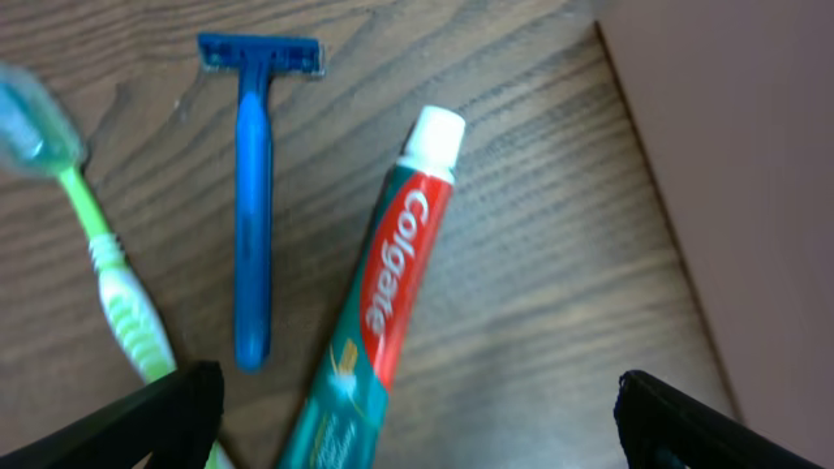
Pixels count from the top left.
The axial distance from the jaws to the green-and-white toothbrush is 2.3 inches.
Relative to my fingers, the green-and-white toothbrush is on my left.
